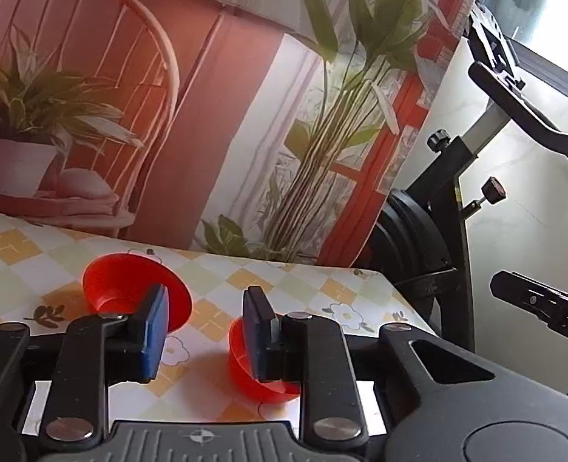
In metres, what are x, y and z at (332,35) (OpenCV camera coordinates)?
(0.084, -0.297, 0.655)

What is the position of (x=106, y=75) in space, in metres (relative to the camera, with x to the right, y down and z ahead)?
(-0.223, -0.198, 0.522)

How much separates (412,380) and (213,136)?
0.633 meters

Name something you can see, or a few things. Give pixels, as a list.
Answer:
- red bowl (241, 370)

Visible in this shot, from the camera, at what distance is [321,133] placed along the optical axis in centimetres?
77.0

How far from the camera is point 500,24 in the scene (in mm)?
1263

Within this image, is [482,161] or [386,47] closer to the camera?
[386,47]

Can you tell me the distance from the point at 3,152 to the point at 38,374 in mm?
557

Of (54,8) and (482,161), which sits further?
(482,161)

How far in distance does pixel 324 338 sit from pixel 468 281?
0.913 m

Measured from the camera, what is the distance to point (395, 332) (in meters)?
0.102

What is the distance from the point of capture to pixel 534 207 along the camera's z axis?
41.82 inches

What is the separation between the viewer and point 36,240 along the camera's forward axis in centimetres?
50.1

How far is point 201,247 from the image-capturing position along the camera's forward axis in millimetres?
800

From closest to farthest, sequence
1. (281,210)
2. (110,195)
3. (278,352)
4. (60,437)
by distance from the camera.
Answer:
(60,437), (278,352), (110,195), (281,210)

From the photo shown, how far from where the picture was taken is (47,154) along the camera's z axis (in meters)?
0.560

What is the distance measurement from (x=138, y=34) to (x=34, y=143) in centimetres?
20.8

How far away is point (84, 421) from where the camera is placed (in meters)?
0.060
